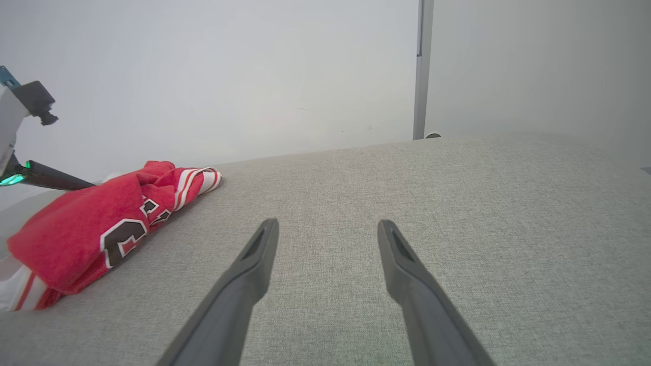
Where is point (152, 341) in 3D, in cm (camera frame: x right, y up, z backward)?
(-12.7, -10.3, -17.7)

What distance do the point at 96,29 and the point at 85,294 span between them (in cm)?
58.4

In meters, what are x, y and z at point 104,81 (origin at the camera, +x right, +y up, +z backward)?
(-0.511, 0.275, -0.554)

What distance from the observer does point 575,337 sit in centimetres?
14.1

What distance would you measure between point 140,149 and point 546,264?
829 millimetres

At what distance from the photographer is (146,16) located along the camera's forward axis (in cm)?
48.2

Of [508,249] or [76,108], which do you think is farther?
[76,108]

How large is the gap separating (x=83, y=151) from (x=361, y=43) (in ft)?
2.556

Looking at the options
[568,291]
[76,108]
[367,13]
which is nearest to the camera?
[568,291]

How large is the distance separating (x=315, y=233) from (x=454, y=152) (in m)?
0.233

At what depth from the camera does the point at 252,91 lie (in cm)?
56.0

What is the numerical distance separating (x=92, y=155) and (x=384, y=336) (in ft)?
2.872

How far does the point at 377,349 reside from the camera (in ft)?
0.505

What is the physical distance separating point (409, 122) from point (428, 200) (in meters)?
0.390

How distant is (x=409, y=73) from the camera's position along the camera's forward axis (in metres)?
0.527

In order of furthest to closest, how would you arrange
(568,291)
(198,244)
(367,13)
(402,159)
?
1. (367,13)
2. (402,159)
3. (198,244)
4. (568,291)

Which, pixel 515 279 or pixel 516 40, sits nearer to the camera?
pixel 515 279

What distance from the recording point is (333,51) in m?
0.509

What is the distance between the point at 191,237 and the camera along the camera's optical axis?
10.23 inches

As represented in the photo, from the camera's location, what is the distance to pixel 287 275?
0.670 feet

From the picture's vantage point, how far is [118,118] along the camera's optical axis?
60.5 centimetres

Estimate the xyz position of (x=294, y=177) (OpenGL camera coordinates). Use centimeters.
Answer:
(-4.2, 3.2, -33.2)

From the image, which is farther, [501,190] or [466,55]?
[466,55]
